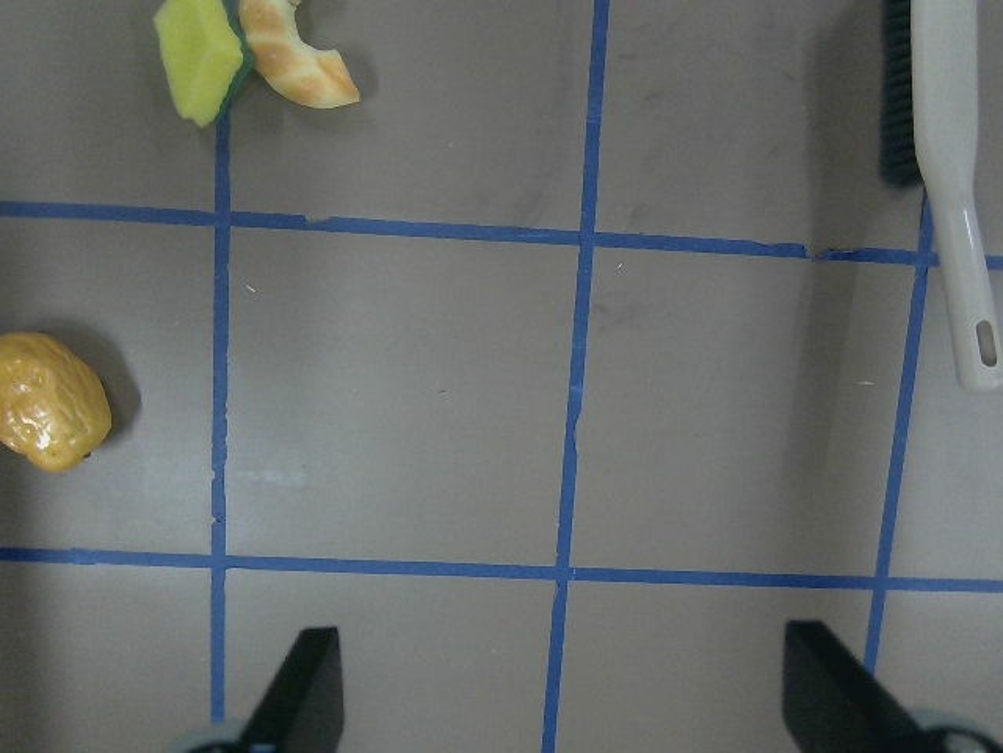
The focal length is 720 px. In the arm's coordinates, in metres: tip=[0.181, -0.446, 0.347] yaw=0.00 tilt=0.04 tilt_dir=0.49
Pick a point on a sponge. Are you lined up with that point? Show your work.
Sponge: at (207, 58)
Going straight down, the gripper lands at: (505, 423)
Error right in the picture ≈ -0.178 m
Error up in the picture ≈ 0.234 m
Picture right, in the arm's axes = (cos(yaw), sin(yaw)) = (cos(0.00), sin(0.00)) = (1.000, 0.000)
Picture up, in the arm's axes = (-sin(yaw), cos(yaw)) = (0.000, 1.000)
Move = error right × picture right + error up × picture up = -0.178 × (1.000, 0.000) + 0.234 × (0.000, 1.000) = (-0.178, 0.234) m
New position = tip + move = (0.181, -0.446) + (-0.178, 0.234) = (0.003, -0.212) m
Length of the move = √((-0.178)² + 0.234²) = 0.294 m
Lined up (within 0.02 m)? 0.294 ≥ 0.02, so no
